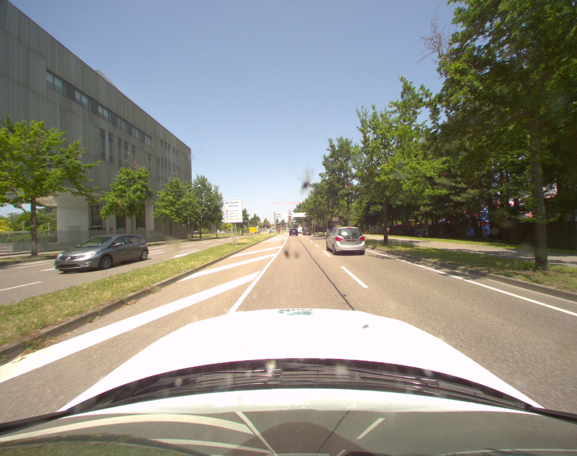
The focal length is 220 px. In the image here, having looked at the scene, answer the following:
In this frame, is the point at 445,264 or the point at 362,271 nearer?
the point at 362,271

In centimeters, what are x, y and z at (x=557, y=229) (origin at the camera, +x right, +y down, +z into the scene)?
(1913, 18, 1557)

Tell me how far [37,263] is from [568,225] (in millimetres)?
34627

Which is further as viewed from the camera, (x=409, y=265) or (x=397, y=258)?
(x=397, y=258)

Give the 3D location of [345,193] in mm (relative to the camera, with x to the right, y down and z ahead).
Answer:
(5956, -3667, 24140)

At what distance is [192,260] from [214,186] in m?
42.1

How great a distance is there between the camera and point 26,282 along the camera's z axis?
7086 millimetres

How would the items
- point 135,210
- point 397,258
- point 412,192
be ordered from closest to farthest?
1. point 397,258
2. point 412,192
3. point 135,210

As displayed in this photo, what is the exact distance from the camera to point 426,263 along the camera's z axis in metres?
8.66

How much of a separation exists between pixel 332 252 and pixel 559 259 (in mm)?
9056

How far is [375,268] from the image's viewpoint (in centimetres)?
784

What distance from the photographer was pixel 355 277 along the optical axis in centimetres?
646

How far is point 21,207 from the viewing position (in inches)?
677

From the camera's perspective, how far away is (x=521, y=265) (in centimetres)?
638

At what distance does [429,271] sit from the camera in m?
7.11

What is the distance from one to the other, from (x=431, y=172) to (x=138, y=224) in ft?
152

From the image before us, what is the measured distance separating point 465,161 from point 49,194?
26932 mm

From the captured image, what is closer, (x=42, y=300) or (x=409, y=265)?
(x=42, y=300)

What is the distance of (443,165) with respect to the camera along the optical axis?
11885mm

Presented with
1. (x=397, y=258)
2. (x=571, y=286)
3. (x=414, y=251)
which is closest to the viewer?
(x=571, y=286)

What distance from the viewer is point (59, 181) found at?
16.4m

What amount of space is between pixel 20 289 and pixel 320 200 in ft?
102

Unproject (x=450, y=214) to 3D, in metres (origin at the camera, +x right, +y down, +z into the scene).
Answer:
(17.42, -1.28, 23.74)
